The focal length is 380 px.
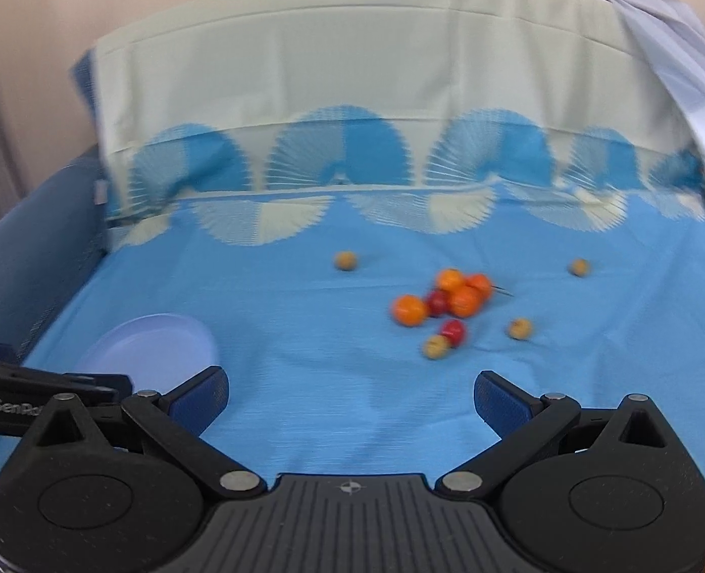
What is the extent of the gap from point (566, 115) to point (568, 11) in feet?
0.747

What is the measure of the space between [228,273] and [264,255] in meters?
0.062

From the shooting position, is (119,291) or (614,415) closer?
(614,415)

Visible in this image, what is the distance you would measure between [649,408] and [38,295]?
664 millimetres

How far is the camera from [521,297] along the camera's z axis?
17.73 inches

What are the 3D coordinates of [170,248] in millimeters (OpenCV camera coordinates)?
(-305, -63, 583)

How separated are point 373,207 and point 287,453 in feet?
1.393

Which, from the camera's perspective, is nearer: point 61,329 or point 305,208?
point 61,329

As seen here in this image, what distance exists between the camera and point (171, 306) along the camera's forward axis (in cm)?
48.7

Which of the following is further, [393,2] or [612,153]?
[612,153]

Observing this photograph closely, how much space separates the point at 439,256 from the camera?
0.522m

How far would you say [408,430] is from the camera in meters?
0.329

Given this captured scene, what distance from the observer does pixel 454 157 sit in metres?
0.646

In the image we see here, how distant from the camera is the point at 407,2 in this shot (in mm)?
515

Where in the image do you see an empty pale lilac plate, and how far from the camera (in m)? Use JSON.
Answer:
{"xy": [153, 348], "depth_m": 0.418}

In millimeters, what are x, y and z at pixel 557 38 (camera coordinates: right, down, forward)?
(392, -474, 529)

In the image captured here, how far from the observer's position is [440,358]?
0.393 m

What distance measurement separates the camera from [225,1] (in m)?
0.500
